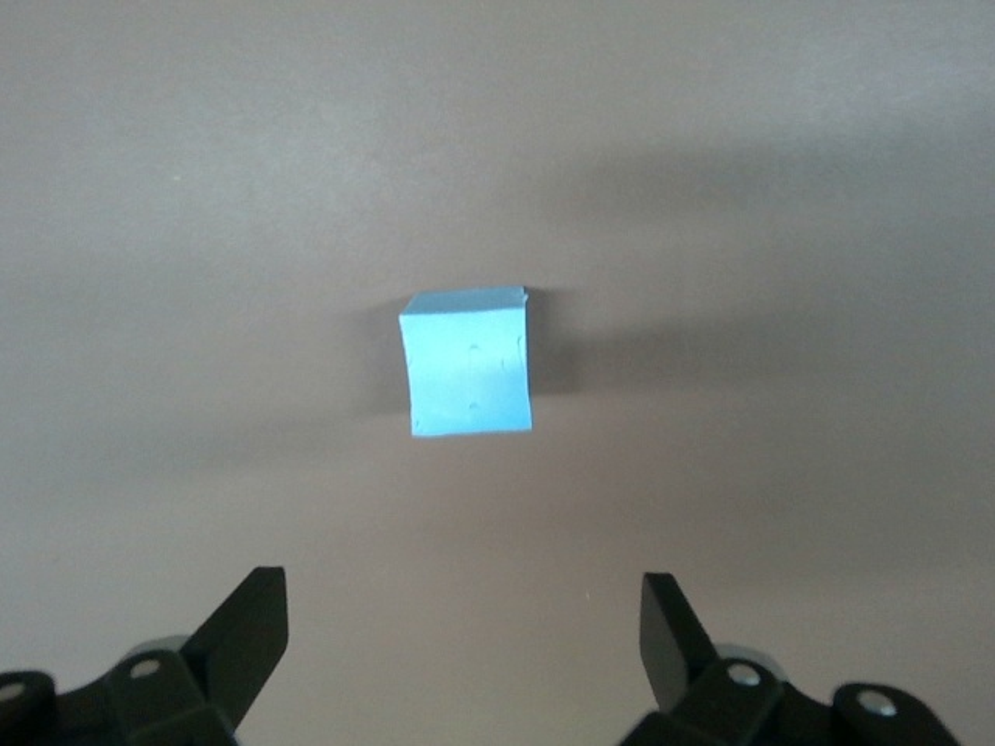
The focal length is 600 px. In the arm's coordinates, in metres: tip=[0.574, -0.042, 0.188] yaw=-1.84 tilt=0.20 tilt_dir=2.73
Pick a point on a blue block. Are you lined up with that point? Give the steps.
Blue block: at (470, 366)
Going straight down, the gripper lands at: (488, 431)
Gap right in the image ~ -0.008 m
Gap up in the image ~ 0.033 m
Image right, in the arm's axes = (cos(yaw), sin(yaw)) = (cos(-1.84), sin(-1.84)) = (-0.266, -0.964)
Image up, in the arm's axes = (-sin(yaw), cos(yaw)) = (0.964, -0.266)
Move = gap right * image right + gap up * image up = -0.008 * (-0.266, -0.964) + 0.033 * (0.964, -0.266) = (0.034, -0.001) m
Target = tip + move = (0.574, -0.042) + (0.034, -0.001) = (0.608, -0.043) m
Distance to move = sqrt(0.034**2 + (-0.001)**2) = 0.034 m
Lined up (within 0.02 m)? 0.034 >= 0.02, so no
